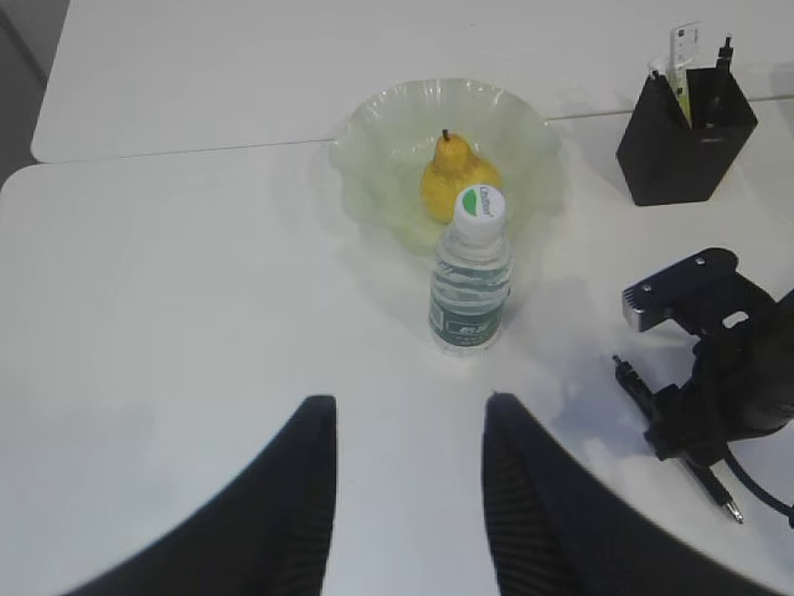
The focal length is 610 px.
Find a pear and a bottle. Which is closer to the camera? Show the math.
Pear: pixel (449, 174), depth ≈ 53.8 cm
Bottle: pixel (470, 279), depth ≈ 41.5 cm
Comparison: 41.5 < 53.8
Closer: bottle
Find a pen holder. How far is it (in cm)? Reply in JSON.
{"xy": [682, 149], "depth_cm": 53.0}
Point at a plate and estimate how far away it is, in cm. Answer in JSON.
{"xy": [372, 137], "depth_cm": 60.8}
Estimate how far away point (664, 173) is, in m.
0.555
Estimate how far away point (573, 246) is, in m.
0.573
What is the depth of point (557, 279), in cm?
55.4
